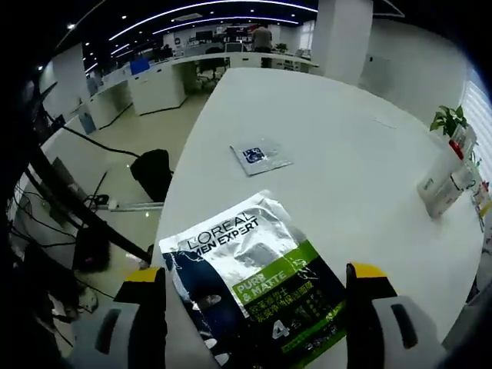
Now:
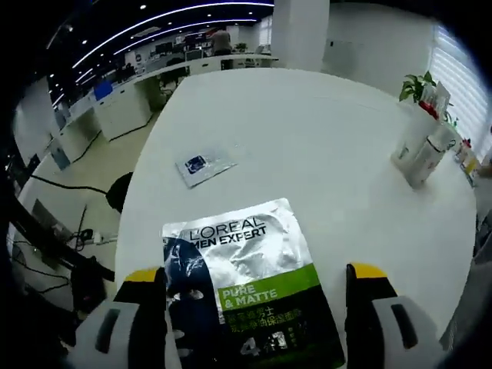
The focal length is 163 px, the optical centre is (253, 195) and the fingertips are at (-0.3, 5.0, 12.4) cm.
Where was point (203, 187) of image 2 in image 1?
[261, 178]
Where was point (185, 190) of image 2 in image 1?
[244, 177]
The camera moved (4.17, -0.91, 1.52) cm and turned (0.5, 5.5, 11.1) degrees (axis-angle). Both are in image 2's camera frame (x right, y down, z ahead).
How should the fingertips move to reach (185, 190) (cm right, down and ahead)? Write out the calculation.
Same point in image 1: (244, 177)
Lens distortion: too large to triangulate
Depth ≈ 16.6 cm
Right of the camera ≈ -7.4 cm
Down from the camera ≈ -0.5 cm
From the fingertips = (right, down, depth) − fingertips = (-7.4, -0.5, 16.6) − (-0.3, 5.0, 12.4) = (-7.1, -5.5, 4.2) cm
Between the fingers? no
